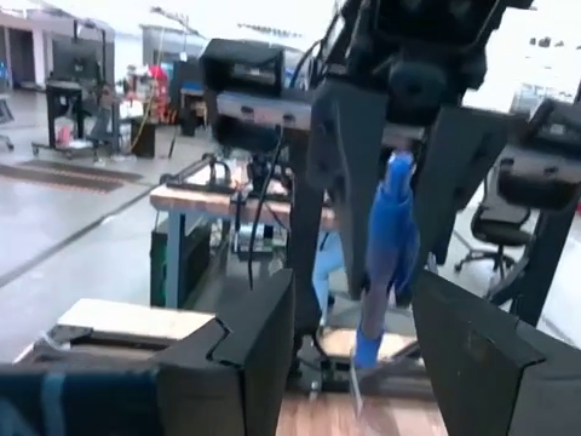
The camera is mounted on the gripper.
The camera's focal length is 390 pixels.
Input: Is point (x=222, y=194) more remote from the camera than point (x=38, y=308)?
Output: no
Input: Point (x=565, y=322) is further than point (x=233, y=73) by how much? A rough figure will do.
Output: 2.5m
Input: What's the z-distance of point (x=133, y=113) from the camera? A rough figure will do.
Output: 5.0m
